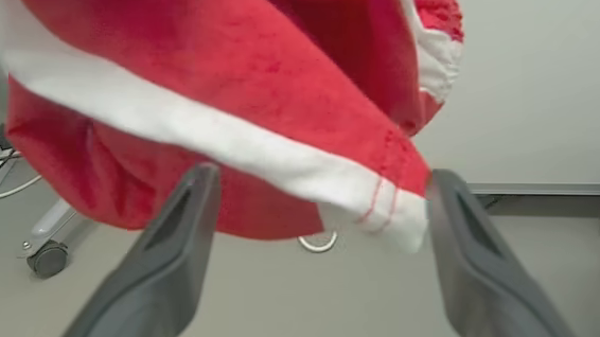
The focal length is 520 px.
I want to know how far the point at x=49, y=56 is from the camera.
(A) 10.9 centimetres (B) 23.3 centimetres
(A)

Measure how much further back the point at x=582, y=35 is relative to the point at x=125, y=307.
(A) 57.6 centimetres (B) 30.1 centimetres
(A)

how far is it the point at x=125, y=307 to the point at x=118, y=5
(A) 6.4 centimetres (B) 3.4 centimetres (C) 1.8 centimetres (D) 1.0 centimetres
(A)

